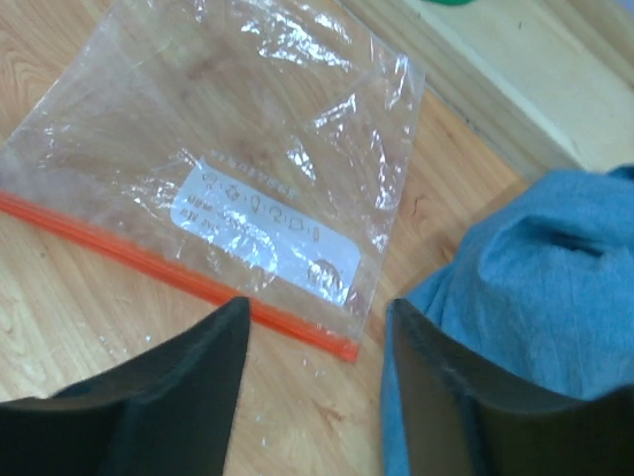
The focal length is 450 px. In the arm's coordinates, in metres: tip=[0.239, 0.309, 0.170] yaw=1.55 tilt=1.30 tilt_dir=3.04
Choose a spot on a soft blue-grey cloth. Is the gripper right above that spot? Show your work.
Soft blue-grey cloth: at (578, 288)
Where the gripper would land: (260, 376)
Gap right in the image ≈ 0.137 m
Gap up in the image ≈ 0.029 m
Image right, in the arm's axes = (cos(yaw), sin(yaw)) = (cos(1.55), sin(1.55)) = (0.021, 1.000)
Image up, in the arm's axes = (-sin(yaw), cos(yaw)) = (-1.000, 0.021)
Move = gap right × image right + gap up × image up = 0.137 × (0.021, 1.000) + 0.029 × (-1.000, 0.021) = (-0.026, 0.138) m
New position = tip + move = (0.239, 0.309) + (-0.026, 0.138) = (0.213, 0.447) m
Length of the move = √((-0.026)² + 0.138²) = 0.140 m
Lined up (within 0.02 m)? 0.140 ≥ 0.02, so no
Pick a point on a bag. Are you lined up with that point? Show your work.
Bag: at (221, 141)
Where the gripper would land: (260, 376)
Gap right in the image ≈ -0.043 m
Gap up in the image ≈ 0.171 m
Image right, in the arm's axes = (cos(yaw), sin(yaw)) = (cos(1.55), sin(1.55)) = (0.021, 1.000)
Image up, in the arm's axes = (-sin(yaw), cos(yaw)) = (-1.000, 0.021)
Move = gap right × image right + gap up × image up = -0.043 × (0.021, 1.000) + 0.171 × (-1.000, 0.021) = (-0.172, -0.039) m
New position = tip + move = (0.239, 0.309) + (-0.172, -0.039) = (0.067, 0.270) m
Length of the move = √((-0.172)² + (-0.039)²) = 0.176 m
Lined up (within 0.02 m)? 0.176 ≥ 0.02, so no
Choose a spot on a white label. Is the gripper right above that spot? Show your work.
White label: at (277, 239)
Where the gripper would land: (260, 376)
Gap right in the image ≈ 0.005 m
Gap up in the image ≈ 0.096 m
Image right, in the arm's axes = (cos(yaw), sin(yaw)) = (cos(1.55), sin(1.55)) = (0.021, 1.000)
Image up, in the arm's axes = (-sin(yaw), cos(yaw)) = (-1.000, 0.021)
Move = gap right × image right + gap up × image up = 0.005 × (0.021, 1.000) + 0.096 × (-1.000, 0.021) = (-0.096, 0.007) m
New position = tip + move = (0.239, 0.309) + (-0.096, 0.007) = (0.143, 0.316) m
Length of the move = √((-0.096)² + 0.007²) = 0.096 m
Lined up (within 0.02 m)? 0.096 ≥ 0.02, so no
